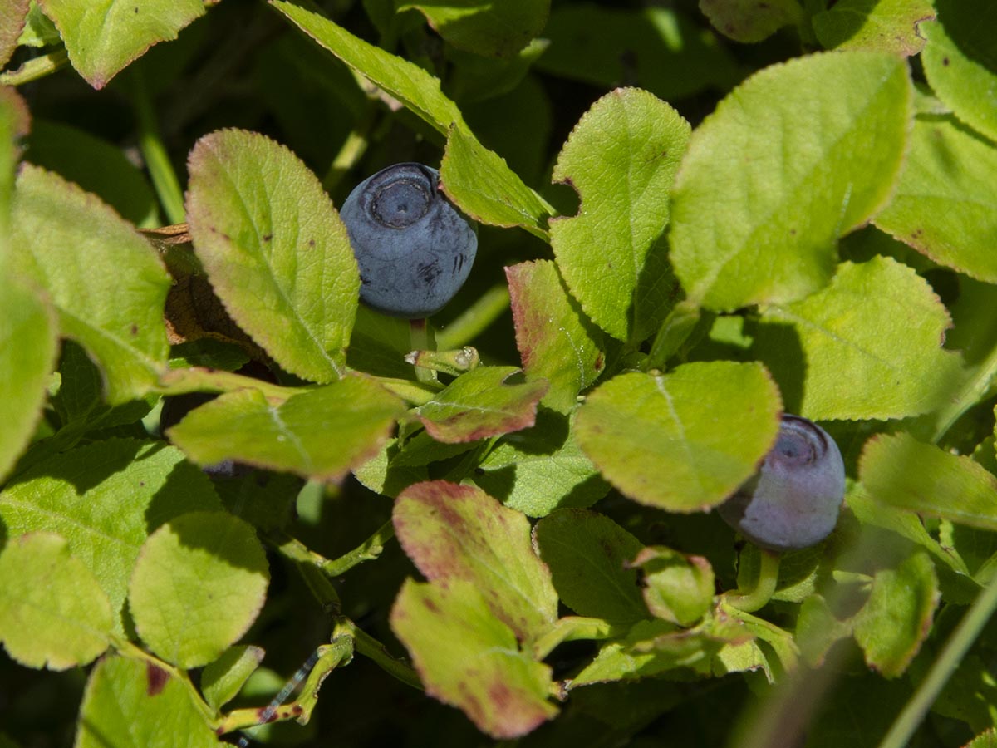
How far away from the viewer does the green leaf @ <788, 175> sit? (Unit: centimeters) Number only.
8
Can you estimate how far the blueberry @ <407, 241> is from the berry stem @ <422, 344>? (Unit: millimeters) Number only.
9
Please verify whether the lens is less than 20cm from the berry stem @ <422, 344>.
yes
